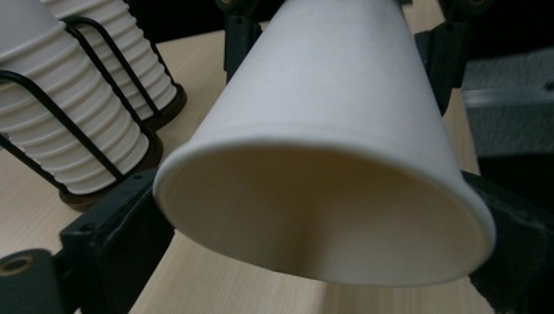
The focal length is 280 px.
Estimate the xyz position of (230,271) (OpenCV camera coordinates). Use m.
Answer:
(-0.029, 0.072, 0.178)

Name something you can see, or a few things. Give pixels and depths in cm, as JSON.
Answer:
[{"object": "cup", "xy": [327, 131], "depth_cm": 4.5}]

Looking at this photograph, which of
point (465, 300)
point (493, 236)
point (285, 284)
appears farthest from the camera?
point (285, 284)

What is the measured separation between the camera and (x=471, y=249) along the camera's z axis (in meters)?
0.064

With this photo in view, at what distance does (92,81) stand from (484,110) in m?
1.239

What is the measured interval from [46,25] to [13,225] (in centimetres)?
20.1

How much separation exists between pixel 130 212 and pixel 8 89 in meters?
0.196

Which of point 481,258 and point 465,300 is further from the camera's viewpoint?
point 465,300

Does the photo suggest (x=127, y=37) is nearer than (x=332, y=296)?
No

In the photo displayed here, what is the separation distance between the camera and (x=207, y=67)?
1.380ft

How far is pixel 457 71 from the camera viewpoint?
90 millimetres

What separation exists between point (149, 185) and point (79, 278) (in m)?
0.026

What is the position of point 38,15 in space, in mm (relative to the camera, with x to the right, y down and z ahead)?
(-168, -100, 198)

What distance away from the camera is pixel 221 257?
187 mm

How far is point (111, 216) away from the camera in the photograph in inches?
2.59

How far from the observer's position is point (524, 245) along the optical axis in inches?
2.30

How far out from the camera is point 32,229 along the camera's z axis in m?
0.263

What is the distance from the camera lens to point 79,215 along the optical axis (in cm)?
25.9
